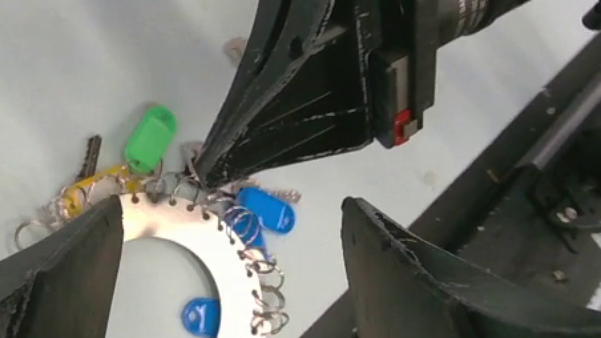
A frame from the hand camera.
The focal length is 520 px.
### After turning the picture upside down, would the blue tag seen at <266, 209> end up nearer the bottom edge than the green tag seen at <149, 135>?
No

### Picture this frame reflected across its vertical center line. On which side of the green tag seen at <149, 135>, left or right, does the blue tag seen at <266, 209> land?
Left

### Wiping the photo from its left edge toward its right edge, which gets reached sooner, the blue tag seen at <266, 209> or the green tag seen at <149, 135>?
The green tag

